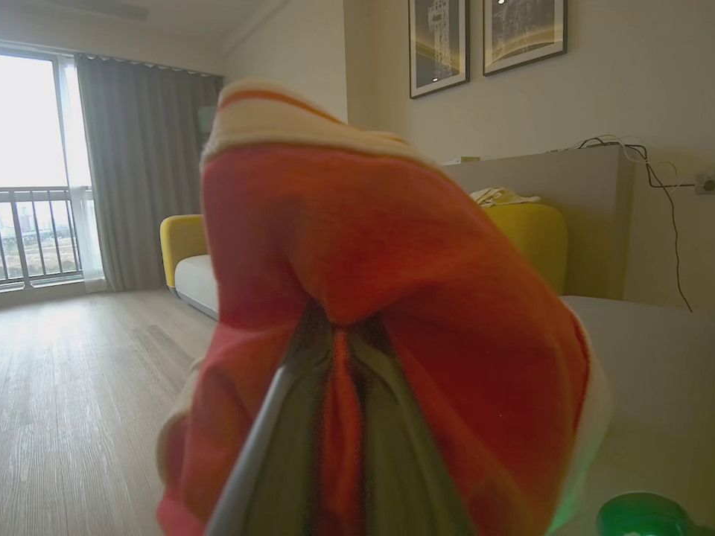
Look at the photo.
<question>Camera distance of point 111,509 in metres?</question>
<answer>about 0.82 meters</answer>
<question>Work out which of point 450,78 and point 102,395 is closer to the camera.</question>
<answer>point 102,395</answer>
<question>How far is point 503,36 to point 28,112 in metres?</question>
<answer>about 3.24 meters</answer>
<question>Find the distance between point 111,509 and point 450,78. Report lengths in metres.</question>
<answer>about 2.18 meters</answer>
<question>If I'm looking through this camera, how far away is point 620,39 in metres?</question>
<answer>about 1.37 meters</answer>
<question>How far back from the lens is point 28,112 in metres?</question>
<answer>about 2.52 meters</answer>
<question>How far is point 102,395 from point 536,24 in metres?</question>
<answer>about 2.36 meters</answer>
<question>i need the depth for point 503,36
Report lengths in metres.</question>
<answer>about 1.68 meters</answer>
